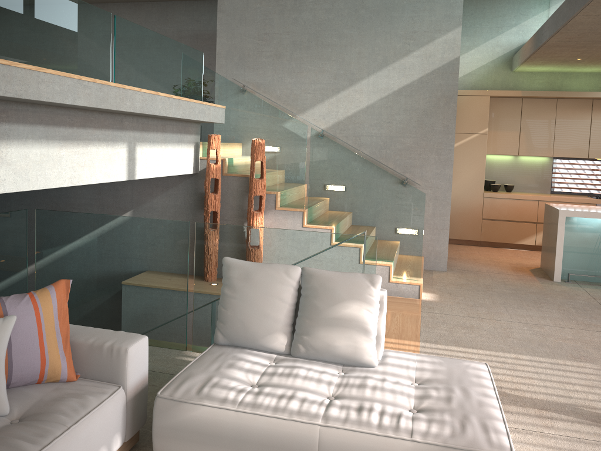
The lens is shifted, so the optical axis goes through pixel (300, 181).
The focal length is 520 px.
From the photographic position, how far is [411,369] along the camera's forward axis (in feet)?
9.22

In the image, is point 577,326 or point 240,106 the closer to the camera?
point 577,326

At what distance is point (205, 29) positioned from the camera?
10170mm

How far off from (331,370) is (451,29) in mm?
5104

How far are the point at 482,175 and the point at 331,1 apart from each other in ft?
12.5

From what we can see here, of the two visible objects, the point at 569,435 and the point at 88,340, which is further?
the point at 569,435

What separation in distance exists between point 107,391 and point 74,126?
2.13 metres

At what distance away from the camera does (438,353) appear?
4036 millimetres

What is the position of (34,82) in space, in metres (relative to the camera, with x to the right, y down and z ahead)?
(-1.55, -0.58, 3.03)

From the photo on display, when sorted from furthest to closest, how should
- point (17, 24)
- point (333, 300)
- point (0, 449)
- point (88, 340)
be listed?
point (17, 24) → point (333, 300) → point (88, 340) → point (0, 449)

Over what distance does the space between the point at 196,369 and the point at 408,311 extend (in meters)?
2.87

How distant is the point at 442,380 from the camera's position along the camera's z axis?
8.80ft

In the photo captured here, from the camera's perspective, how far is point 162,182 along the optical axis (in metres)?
6.09

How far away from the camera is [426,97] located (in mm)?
6686

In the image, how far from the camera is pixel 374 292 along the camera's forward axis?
2862 millimetres

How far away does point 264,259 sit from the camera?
3692mm

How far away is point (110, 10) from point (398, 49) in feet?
22.1

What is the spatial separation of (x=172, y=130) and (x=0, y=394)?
342 cm

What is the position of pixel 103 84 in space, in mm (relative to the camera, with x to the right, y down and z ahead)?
(-1393, -684, 3657)

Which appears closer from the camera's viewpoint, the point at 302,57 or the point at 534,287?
the point at 534,287

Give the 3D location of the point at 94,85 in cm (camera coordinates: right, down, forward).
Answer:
(-142, -66, 357)

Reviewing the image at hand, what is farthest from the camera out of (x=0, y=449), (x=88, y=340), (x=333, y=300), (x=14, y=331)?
(x=333, y=300)

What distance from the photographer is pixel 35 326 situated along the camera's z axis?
241 centimetres
